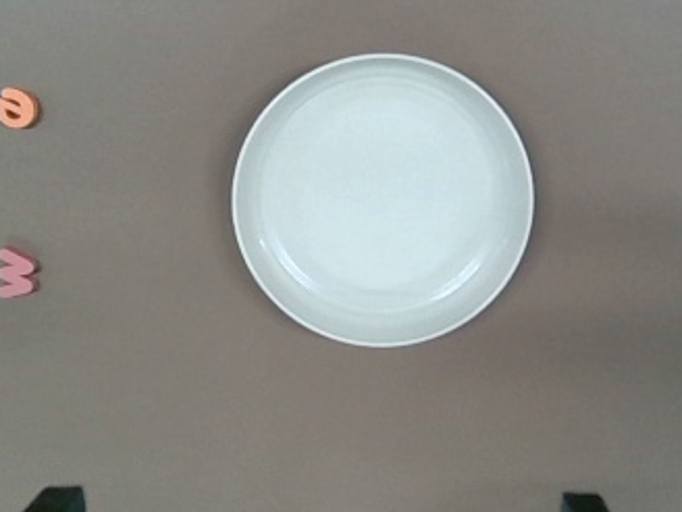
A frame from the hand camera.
Seen from the camera, the beige plate lies at a depth of 21.7 inches.
The breadth of the beige plate is about 7.9 inches.
